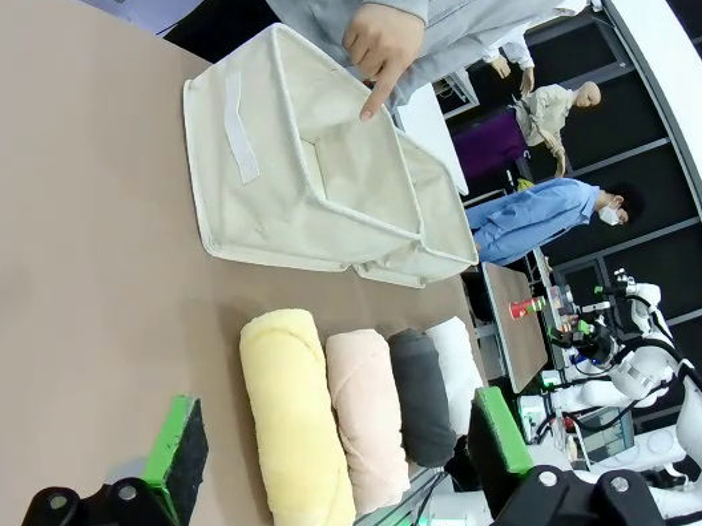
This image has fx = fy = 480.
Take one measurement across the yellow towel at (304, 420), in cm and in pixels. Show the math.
True size ≈ 7.3 cm
Edge pixels: (256, 431), (332, 415)
Size in the image = √((332 − 256)² + (431 − 415)²) = 78 px
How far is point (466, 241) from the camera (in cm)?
90.1
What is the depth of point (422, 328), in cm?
89.6
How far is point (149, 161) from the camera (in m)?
0.441
